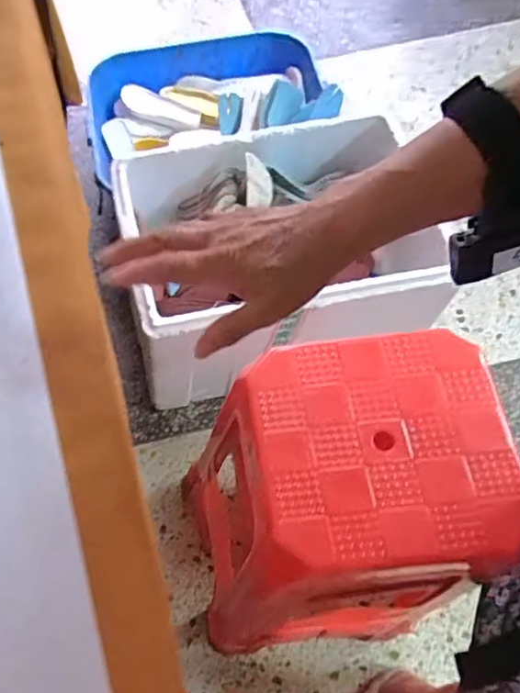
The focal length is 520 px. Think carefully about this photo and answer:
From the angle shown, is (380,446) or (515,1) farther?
(515,1)

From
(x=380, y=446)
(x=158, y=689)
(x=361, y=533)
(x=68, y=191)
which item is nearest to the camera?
(x=158, y=689)

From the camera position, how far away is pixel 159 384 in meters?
1.06

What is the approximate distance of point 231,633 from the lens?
83.2cm

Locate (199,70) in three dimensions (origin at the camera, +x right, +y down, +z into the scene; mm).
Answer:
(-166, -606, 1421)

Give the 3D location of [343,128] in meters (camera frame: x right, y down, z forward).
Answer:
(0.135, -0.382, 1.193)

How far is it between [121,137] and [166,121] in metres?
0.11

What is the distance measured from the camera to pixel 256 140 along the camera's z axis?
1157 millimetres

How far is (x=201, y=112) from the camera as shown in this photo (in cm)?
139.6

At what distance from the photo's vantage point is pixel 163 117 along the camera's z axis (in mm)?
1380

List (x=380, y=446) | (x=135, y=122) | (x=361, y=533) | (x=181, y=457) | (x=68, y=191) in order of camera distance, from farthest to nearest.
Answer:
(x=135, y=122) > (x=181, y=457) > (x=380, y=446) > (x=361, y=533) > (x=68, y=191)

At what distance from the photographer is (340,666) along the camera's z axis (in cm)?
90.8

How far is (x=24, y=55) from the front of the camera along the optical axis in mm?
576

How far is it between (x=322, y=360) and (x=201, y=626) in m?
0.60

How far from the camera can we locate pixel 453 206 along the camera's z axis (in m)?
0.38

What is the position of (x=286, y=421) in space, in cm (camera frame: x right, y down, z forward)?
(2.7, 9.2, 60.6)

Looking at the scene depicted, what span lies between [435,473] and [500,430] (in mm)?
87

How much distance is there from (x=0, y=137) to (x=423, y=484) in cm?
54.1

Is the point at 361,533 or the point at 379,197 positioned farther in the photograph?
the point at 361,533

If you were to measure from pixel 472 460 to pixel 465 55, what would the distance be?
1411 millimetres

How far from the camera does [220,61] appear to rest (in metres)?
1.42

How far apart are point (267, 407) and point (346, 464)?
0.357 feet

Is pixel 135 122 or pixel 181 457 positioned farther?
pixel 135 122
